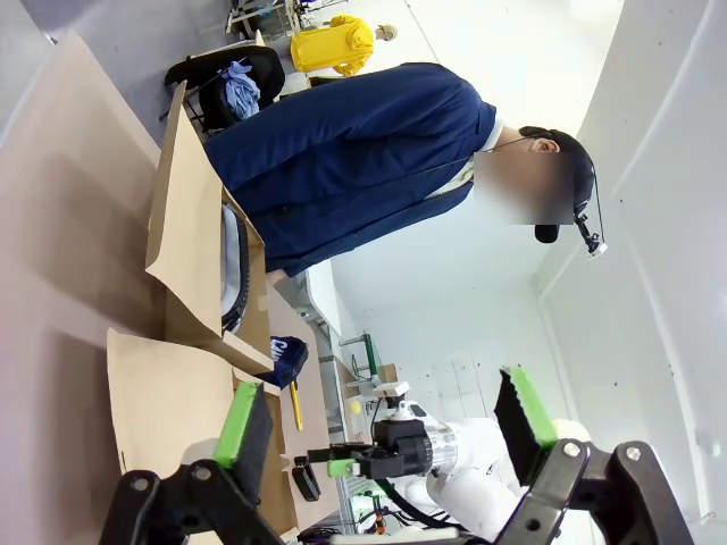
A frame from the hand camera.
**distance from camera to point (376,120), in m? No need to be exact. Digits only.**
0.7

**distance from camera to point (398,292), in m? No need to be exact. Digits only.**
4.2

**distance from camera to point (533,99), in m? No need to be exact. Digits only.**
3.2

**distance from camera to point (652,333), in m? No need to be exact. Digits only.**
2.4

